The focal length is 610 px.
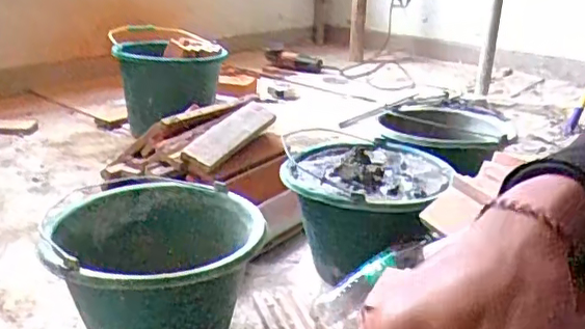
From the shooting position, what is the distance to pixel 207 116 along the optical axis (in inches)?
46.48

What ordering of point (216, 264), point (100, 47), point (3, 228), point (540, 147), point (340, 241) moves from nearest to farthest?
1. point (216, 264)
2. point (340, 241)
3. point (3, 228)
4. point (540, 147)
5. point (100, 47)

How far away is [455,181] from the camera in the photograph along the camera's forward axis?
0.788 metres

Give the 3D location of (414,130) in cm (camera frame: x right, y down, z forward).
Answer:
(22.6, -6.4, 111.4)

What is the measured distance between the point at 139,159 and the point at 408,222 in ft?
1.966

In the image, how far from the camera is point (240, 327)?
2.875 ft

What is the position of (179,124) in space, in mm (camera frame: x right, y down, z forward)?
(-216, -78, 1165)

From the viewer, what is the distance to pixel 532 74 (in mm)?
2354

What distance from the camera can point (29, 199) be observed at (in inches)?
49.63

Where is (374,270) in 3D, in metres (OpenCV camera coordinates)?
(0.114, 0.147, 0.843)

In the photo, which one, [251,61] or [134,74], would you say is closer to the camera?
[134,74]

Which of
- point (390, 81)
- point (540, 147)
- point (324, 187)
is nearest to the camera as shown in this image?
point (324, 187)

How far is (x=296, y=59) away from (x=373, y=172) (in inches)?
63.29

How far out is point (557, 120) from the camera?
1827 mm

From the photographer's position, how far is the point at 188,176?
3.620 ft

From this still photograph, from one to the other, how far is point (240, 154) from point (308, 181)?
9.06 inches

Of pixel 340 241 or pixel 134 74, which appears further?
pixel 134 74

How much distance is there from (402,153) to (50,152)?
0.896 m

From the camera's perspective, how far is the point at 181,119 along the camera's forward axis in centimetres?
118.0

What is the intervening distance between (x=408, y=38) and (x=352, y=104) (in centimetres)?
89.2

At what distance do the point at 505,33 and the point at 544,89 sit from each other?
26.8 centimetres

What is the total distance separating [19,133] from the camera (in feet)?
5.258

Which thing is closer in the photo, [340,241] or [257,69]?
[340,241]
